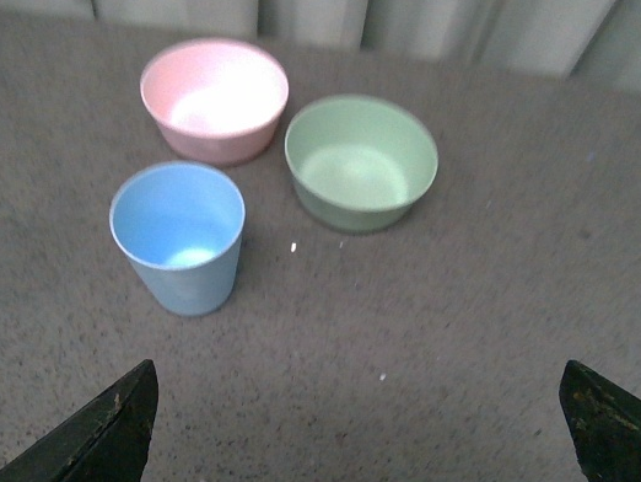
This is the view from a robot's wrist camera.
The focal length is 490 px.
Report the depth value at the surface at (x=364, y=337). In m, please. Approx. 0.338m
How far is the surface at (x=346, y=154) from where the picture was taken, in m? Approx. 0.431m
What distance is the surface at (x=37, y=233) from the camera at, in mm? Approx. 357mm
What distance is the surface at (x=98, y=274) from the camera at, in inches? Approx. 13.4in
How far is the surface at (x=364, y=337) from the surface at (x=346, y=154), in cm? Approx. 17.0cm
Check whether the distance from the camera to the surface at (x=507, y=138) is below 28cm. No
